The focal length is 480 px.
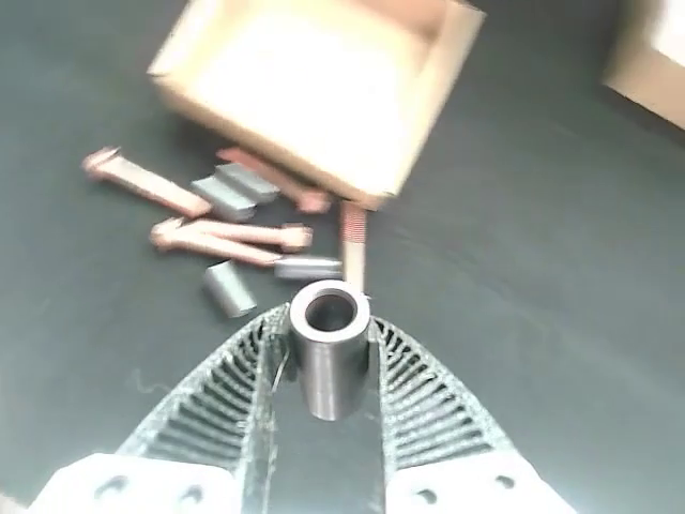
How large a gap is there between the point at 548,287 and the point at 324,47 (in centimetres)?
23.8

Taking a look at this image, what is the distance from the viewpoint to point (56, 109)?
322 millimetres

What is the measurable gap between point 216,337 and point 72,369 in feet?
0.284

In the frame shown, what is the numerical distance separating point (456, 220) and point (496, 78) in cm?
11.9

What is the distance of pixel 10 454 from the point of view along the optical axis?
0.282 meters

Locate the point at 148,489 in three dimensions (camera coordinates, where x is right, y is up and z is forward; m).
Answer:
(-0.031, -0.035, 0.073)

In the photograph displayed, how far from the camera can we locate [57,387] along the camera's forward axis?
0.293 meters

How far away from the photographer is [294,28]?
0.354 metres

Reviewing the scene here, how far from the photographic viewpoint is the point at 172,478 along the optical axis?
75 millimetres

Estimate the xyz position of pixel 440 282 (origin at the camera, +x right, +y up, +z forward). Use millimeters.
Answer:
(60, -17, 337)

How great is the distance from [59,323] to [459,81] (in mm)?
322

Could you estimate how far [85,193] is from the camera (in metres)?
0.315

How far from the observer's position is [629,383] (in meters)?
0.341

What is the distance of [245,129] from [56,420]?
21.0 centimetres

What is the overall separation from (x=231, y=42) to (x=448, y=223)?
0.198 metres

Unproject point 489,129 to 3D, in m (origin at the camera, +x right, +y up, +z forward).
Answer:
(0.102, 0.097, 0.364)

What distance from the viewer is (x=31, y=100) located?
1.052 ft

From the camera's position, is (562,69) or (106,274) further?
(562,69)

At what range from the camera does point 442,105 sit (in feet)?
1.187

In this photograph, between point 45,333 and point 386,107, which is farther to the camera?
point 386,107
